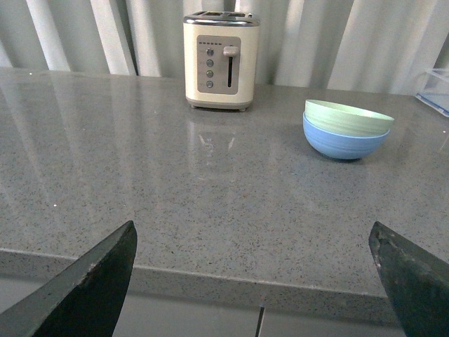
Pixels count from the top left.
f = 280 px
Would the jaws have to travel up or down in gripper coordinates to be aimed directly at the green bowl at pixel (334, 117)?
Down.
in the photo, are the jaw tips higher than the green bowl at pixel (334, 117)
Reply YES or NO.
NO.
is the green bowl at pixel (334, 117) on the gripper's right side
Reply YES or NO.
YES.
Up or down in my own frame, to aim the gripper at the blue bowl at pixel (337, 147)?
Down.
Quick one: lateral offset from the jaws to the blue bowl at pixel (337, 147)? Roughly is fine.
16 cm to the right.
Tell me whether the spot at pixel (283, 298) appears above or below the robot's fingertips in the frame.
Below.
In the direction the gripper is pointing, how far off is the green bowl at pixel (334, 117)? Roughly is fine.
30 cm.
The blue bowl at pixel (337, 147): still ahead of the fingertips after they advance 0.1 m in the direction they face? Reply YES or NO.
YES.
